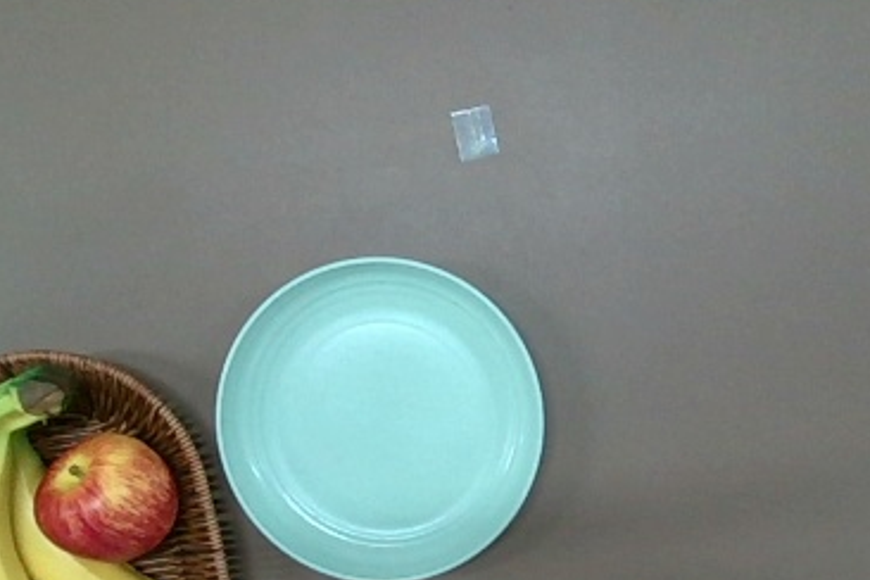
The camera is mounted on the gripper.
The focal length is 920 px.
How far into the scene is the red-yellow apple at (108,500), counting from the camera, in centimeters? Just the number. 51.7
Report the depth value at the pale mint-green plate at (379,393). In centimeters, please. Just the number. 56.8
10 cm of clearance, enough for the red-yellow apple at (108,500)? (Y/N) Y
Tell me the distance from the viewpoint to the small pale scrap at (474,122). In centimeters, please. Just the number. 55.5
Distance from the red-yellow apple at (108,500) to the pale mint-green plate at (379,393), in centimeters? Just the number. 16.7
